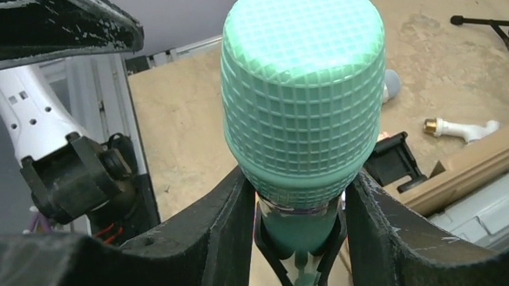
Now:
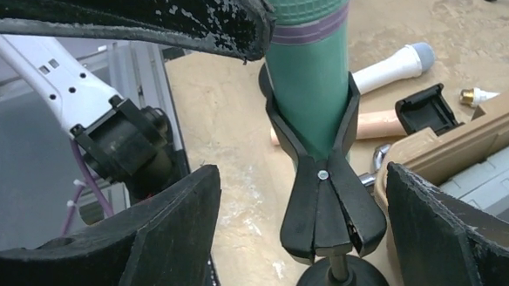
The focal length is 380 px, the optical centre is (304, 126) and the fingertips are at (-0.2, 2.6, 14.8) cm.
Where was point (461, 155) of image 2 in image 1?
[421, 210]
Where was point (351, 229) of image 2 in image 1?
out of view
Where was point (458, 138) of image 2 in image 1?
[419, 196]
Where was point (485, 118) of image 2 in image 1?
[444, 175]
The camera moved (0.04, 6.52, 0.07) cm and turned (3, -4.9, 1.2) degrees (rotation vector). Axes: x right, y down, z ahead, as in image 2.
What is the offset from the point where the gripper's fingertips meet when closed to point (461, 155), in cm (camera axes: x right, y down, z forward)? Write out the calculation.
Same point in image 1: (421, 210)
Lens distortion: small
With the camera's turn undone = (421, 210) rotated by (-3, 4.9, -1.2) degrees = (462, 231)
Shift in y = 231 − 155 = 76 px
Pixels from centre = 231 − 126 = 105 px
Depth = (focal length × move down − pixels from centre × move ahead) ÷ shift = (380 × 6.52 − 105 × 0.07) ÷ 76 = (2477.6 − 7.35) ÷ 76 = 2470.25 ÷ 76 = 32.5 cm
Right of the camera = (x − centre x) × depth ÷ focal length = (461 − 304) × 32.5 ÷ 380 = 13.4 cm
Down from the camera = (y − centre y) × depth ÷ focal length = (155 − 126) × 32.5 ÷ 380 = 2.5 cm
From the fingertips = (right, down, depth) − fingertips = (13.4, 2.5, 32.5) − (-0.2, 2.6, 14.8) = (13.6, -0.1, 17.7) cm
Is that point where the fingertips would close? no
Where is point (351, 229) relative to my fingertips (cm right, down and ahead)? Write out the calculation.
Same point in image 1: out of view, so can't triangulate
Depth ≈ 14.9 cm
Right of the camera = (x − centre x) × depth ÷ focal length = (351 − 304) × 14.9 ÷ 380 = 1.8 cm
Down from the camera = (y − centre y) × depth ÷ focal length = (229 − 126) × 14.9 ÷ 380 = 4.0 cm
From the fingertips = (right, down, depth) − fingertips = (1.8, 4.0, 14.9) − (-0.2, 2.6, 14.8) = (2.0, 1.4, 0.1) cm
Is that point where the fingertips would close? maybe
